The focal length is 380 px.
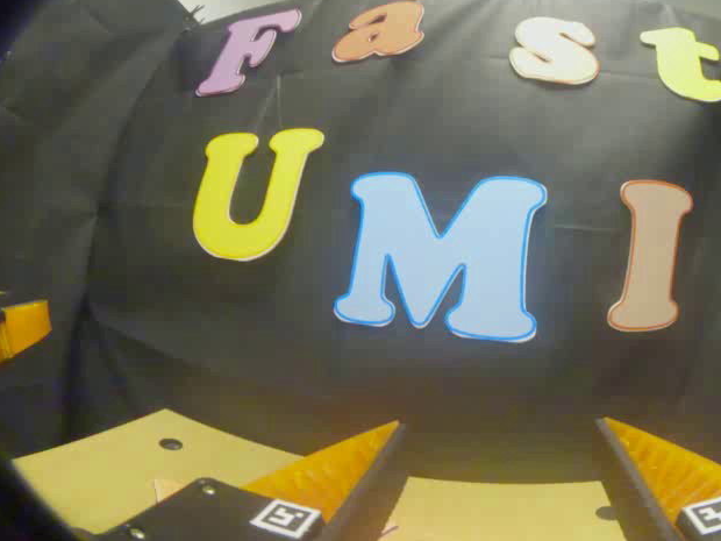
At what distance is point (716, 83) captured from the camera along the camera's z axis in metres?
0.43

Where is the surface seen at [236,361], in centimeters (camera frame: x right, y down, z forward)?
(-26.9, 20.1, 71.8)

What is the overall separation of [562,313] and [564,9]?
0.85 m

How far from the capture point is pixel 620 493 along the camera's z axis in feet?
0.26

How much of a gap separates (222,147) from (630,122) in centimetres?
87.8

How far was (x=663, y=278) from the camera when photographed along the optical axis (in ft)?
1.54

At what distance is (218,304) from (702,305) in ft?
3.10

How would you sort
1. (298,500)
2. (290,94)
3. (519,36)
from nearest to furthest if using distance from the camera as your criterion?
(298,500), (519,36), (290,94)

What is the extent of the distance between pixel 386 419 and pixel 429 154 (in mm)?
549

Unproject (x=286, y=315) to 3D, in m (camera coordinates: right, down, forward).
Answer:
(-0.143, 0.093, 0.687)

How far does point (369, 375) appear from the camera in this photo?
0.64 m

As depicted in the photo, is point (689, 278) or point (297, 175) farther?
point (297, 175)

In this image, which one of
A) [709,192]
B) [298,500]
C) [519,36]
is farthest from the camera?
[519,36]

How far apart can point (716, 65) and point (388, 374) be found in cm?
109.4

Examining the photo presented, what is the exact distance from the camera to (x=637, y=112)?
503 millimetres

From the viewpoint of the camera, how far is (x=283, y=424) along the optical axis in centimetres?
69.2

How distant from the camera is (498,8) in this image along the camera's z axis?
66.2cm

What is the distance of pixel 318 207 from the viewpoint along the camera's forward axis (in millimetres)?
689

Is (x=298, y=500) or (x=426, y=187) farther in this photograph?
(x=426, y=187)

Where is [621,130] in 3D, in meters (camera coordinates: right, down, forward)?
(0.455, -0.304, 0.511)

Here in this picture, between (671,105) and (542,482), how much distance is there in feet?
3.05

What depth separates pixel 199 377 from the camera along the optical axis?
74.4 cm
